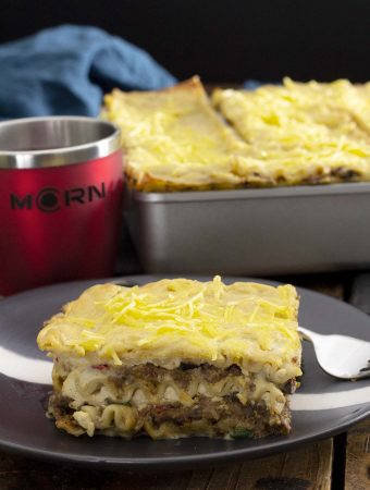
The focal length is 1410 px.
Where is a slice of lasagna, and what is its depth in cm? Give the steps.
Pixel: (174, 359)
Edge pixels: (54, 366), (300, 353)
Span in the image = sqrt((300 - 54)^2 + (366 - 353)^2) = 246 px
Physical span ≈ 11.8 cm
Distance from the camera = focal length * physical span / span in the image = 1410 * 11.8 / 246 = 67.6 cm
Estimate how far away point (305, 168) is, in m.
0.896
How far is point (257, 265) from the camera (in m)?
0.909
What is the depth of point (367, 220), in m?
0.904
